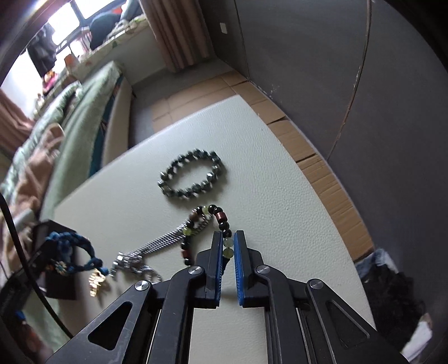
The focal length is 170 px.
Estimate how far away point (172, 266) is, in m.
0.151
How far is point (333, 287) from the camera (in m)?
0.109
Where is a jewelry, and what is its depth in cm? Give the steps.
Location: (198, 154)
Edge pixels: (159, 187), (221, 161)
Apparent size = √((221 - 159)² + (187 - 161)²) = 67 px
Actual size ≈ 7.5 cm
Depth = focal length · actual size / apparent size = 170 · 7.5 / 67 = 19.0 cm
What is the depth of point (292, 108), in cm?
68.4
